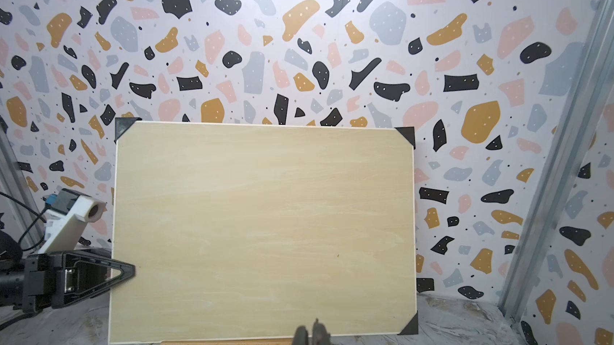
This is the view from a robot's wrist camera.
The distance between the camera and the board comes out to 34.7 centimeters.
The span of the board along its longest direction is 43.1 centimeters.
